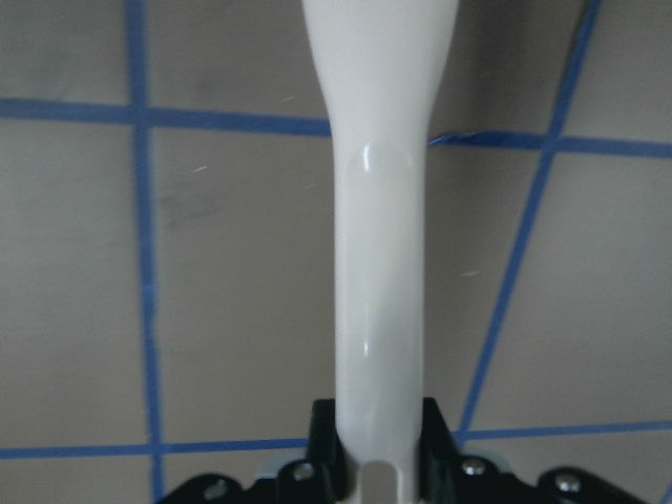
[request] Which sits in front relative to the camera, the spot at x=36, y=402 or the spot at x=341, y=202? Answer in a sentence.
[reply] Between the spot at x=36, y=402 and the spot at x=341, y=202, the one more in the foreground is the spot at x=341, y=202.
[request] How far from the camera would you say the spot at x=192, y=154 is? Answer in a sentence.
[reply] The image puts the spot at x=192, y=154 at a depth of 27.0 cm.
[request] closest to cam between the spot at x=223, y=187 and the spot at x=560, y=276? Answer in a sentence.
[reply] When the spot at x=223, y=187 and the spot at x=560, y=276 are compared by distance to the camera, the closer is the spot at x=223, y=187.
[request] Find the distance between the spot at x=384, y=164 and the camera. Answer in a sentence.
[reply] Along the camera's viewing axis, the spot at x=384, y=164 is 11.4 cm out.
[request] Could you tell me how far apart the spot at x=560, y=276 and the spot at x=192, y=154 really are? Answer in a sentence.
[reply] The Euclidean distance from the spot at x=560, y=276 to the spot at x=192, y=154 measures 25.7 cm.
